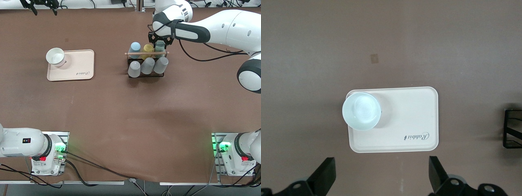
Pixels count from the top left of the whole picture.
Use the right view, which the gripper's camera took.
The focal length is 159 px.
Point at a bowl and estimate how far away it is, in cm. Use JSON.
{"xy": [361, 110], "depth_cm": 52.3}
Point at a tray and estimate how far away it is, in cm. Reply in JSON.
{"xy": [412, 118], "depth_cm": 53.6}
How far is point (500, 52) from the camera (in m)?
0.500
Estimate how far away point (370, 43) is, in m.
0.510
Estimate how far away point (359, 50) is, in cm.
51.4
